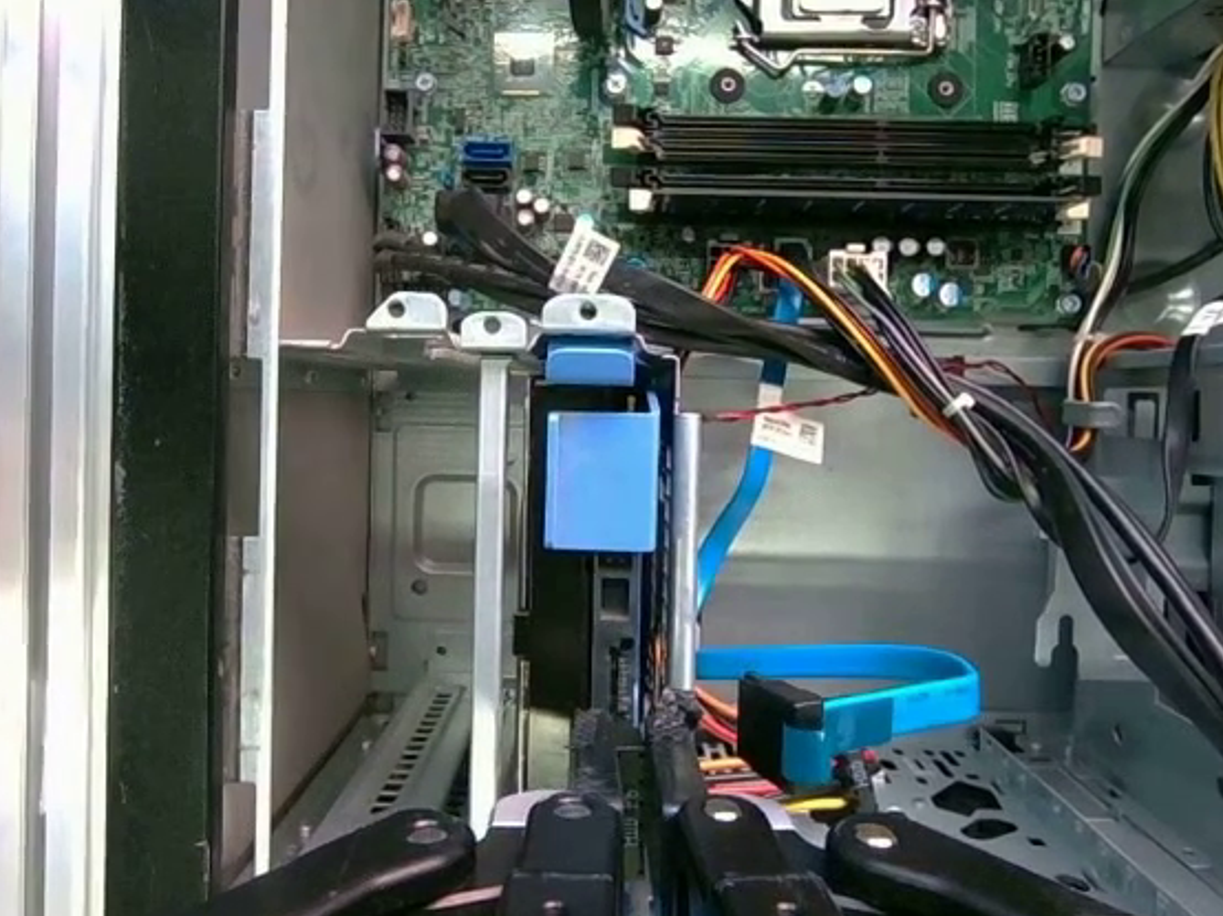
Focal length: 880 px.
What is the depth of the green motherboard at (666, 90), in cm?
30.3
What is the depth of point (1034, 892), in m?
0.094
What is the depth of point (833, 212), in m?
0.292
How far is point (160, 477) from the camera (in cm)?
15.0
